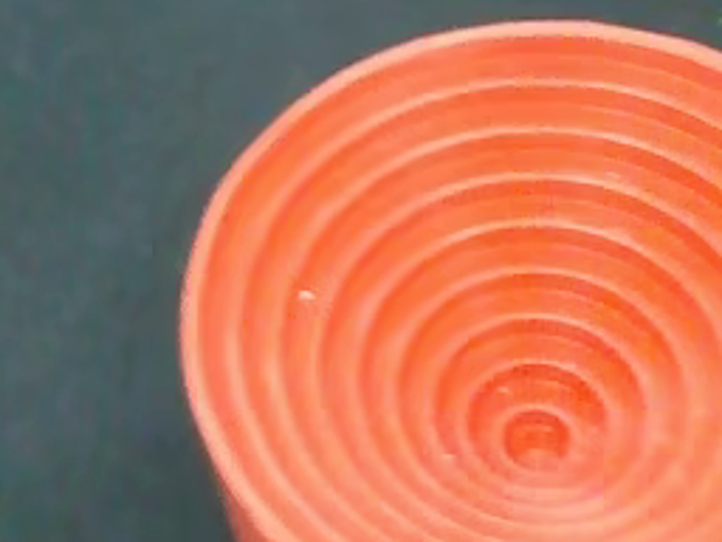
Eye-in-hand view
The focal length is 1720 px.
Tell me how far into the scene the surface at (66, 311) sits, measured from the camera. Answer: Approx. 303 mm.
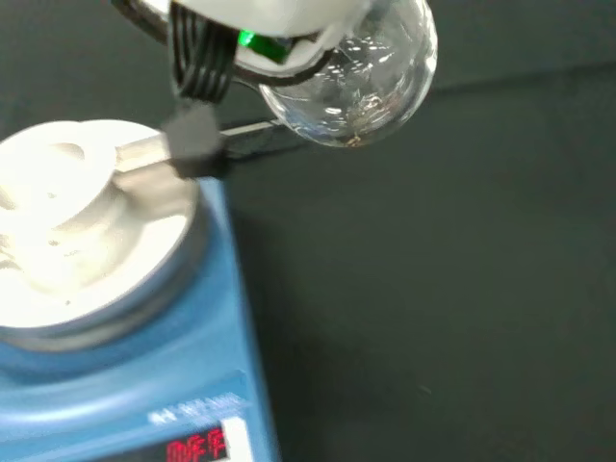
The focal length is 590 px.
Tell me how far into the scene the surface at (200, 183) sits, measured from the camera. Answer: Approx. 335 mm.
